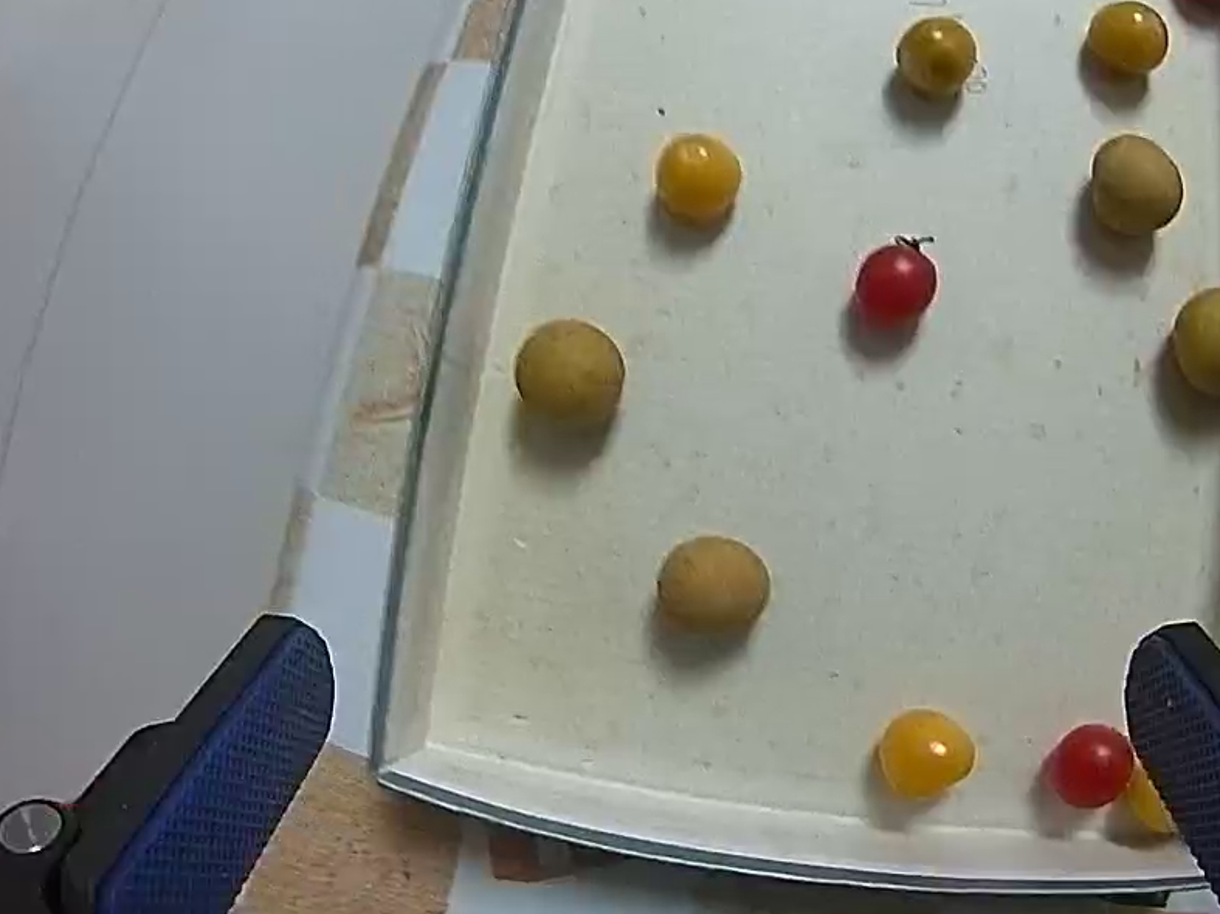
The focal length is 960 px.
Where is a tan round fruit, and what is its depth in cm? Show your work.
Position in the image: (572, 372)
Endpoints: (516, 357), (622, 383)
Size in the image = √((622 − 516)² + (383 − 357)²) = 109 px
Physical size ≈ 2.6 cm
Depth = focal length × physical size ÷ size in the image = 960 × 2.6 ÷ 109 = 22.9 cm
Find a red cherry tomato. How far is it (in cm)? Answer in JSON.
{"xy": [1089, 764], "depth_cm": 20.5}
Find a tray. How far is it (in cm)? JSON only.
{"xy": [977, 511], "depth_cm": 23.3}
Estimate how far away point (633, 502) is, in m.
0.24
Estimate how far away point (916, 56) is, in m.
0.24
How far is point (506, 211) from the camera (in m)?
0.25
